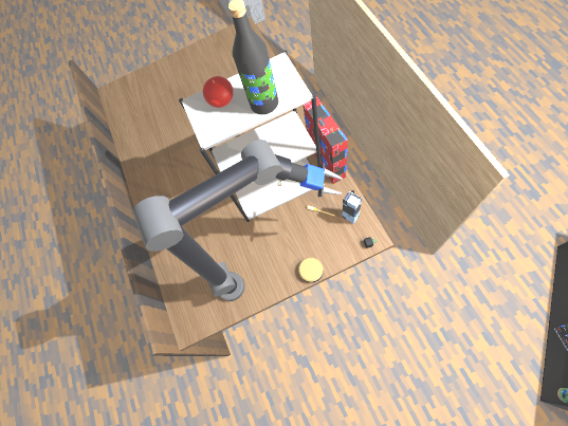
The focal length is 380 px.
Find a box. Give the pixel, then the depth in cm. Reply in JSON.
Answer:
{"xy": [328, 140], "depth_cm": 121.9}

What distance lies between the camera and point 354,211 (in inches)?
50.65

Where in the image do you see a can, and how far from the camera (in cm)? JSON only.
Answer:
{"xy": [311, 270], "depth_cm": 132.9}

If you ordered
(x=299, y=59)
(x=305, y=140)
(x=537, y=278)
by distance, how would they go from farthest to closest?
(x=299, y=59) → (x=537, y=278) → (x=305, y=140)

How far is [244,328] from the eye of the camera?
1.996 m

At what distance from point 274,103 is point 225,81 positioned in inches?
5.26

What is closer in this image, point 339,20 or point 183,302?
point 183,302

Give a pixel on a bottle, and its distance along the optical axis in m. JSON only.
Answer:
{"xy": [253, 62], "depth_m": 0.790}

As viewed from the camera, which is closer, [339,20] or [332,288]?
[339,20]

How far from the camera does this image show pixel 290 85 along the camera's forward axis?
3.230ft

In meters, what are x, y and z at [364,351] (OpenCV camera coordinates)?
(0.390, 0.673, 1.888)

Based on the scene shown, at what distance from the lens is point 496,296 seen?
6.236 ft

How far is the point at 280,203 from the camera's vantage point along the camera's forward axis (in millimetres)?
1459

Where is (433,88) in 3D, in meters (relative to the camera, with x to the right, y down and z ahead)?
(0.503, -0.422, 1.283)

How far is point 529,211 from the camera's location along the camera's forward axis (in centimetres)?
202.1

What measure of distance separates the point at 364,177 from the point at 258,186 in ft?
2.999

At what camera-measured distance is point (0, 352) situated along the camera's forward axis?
211.6cm

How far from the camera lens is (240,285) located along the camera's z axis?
4.399 ft

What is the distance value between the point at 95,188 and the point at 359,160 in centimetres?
168.5

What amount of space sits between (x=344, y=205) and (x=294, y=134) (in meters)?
0.293
